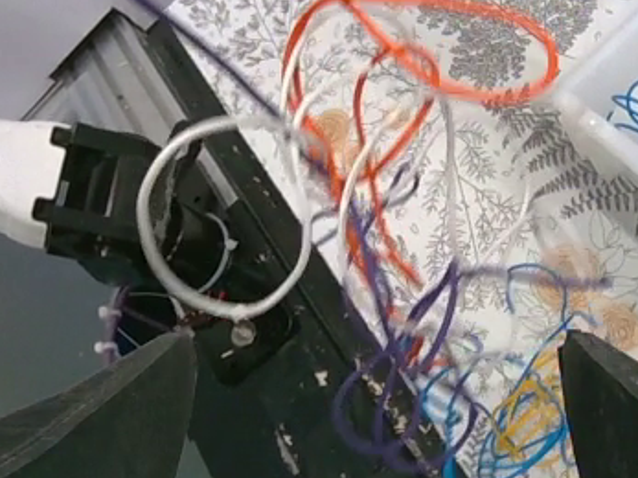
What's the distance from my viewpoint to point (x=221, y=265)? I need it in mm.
524 millimetres
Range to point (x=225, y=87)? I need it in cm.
61.7 centimetres
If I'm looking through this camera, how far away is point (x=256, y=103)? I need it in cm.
59.0 centimetres
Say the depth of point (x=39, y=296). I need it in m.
0.647 metres
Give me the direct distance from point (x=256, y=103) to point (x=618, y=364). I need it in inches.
19.7 inches
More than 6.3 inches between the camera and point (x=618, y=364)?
No
